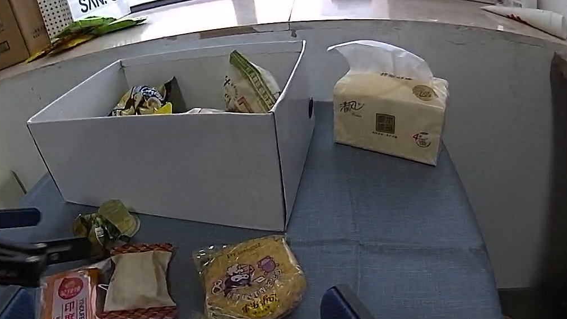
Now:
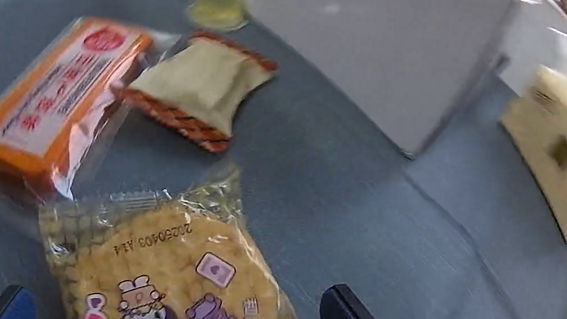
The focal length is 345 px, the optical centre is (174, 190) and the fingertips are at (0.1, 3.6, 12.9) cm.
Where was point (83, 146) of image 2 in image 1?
out of view
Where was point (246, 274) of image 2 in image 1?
out of view
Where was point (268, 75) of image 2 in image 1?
[169, 253]
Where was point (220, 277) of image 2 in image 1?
out of view
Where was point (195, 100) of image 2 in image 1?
[145, 298]
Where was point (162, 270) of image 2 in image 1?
out of view
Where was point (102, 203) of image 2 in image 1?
out of view
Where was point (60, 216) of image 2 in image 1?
out of view
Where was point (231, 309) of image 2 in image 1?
out of view
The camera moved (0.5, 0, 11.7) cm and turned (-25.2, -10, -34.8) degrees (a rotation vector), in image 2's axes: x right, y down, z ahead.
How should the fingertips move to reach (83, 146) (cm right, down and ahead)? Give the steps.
Match in image 1: out of view, so can't triangulate
Depth by eye: about 16.4 cm
Right of the camera = (x - centre x) * depth / focal length = (83 - 174) * 16.4 / 345 = -4.3 cm
Down from the camera = (y - centre y) * depth / focal length = (146 - 190) * 16.4 / 345 = -2.1 cm
Offset = (right, down, depth) - fingertips = (-4.3, -2.1, 16.4) - (0.1, 3.6, 12.9) = (-4.4, -5.7, 3.5) cm
Is that point where the fingertips would close? no
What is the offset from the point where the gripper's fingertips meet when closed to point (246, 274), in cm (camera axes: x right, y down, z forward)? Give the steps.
Match in image 1: out of view, so can't triangulate
Depth by eye: about 12.4 cm
Right of the camera = (x - centre x) * depth / focal length = (246 - 174) * 12.4 / 345 = 2.6 cm
Down from the camera = (y - centre y) * depth / focal length = (274 - 190) * 12.4 / 345 = 3.0 cm
Offset = (right, down, depth) - fingertips = (2.6, 3.0, 12.4) - (0.1, 3.6, 12.9) = (2.5, -0.6, -0.5) cm
Is that point where the fingertips would close? maybe
